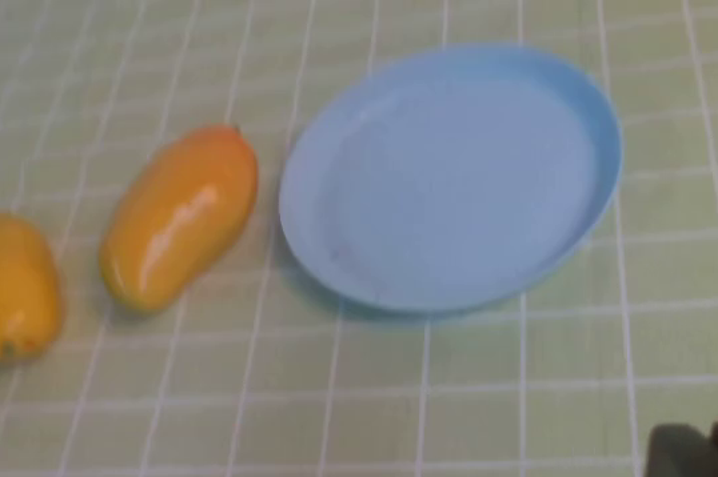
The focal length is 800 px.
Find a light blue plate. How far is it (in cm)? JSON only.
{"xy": [449, 180], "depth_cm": 43.0}
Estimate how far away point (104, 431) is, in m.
0.398
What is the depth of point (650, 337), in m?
0.365
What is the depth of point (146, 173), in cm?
43.1
